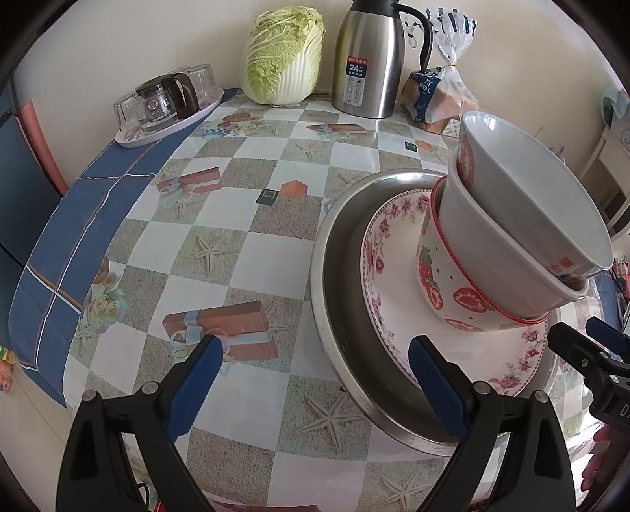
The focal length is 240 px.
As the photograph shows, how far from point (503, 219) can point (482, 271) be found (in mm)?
28

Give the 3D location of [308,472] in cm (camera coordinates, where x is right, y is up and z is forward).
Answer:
(-0.4, -14.5, 12.8)

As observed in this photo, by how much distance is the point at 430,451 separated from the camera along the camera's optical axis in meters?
0.09

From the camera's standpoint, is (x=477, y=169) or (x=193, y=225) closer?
(x=477, y=169)

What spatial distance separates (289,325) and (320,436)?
90mm

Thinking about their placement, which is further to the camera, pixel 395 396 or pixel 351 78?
pixel 351 78

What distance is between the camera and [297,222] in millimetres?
239

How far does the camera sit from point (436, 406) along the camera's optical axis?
75 millimetres

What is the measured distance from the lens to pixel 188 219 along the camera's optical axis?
0.781 feet

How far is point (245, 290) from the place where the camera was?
20.0 cm

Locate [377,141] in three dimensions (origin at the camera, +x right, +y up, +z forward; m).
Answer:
(0.098, 0.200, 0.327)

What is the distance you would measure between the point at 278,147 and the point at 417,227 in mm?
226

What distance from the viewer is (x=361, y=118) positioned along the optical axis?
372mm

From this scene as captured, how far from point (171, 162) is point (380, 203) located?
313 mm

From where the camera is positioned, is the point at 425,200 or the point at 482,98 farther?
the point at 482,98

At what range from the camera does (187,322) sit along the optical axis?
18.2 cm

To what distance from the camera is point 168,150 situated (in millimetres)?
312

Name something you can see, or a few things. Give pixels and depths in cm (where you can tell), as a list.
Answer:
- floral plate (393, 316): 15.2 cm
- strawberry-print bowl (445, 292): 11.8 cm
- steel thermos jug (369, 58)
- cabbage (283, 54)
- steel basin (338, 316): 13.1 cm
- white bowl (493, 260): 8.2 cm
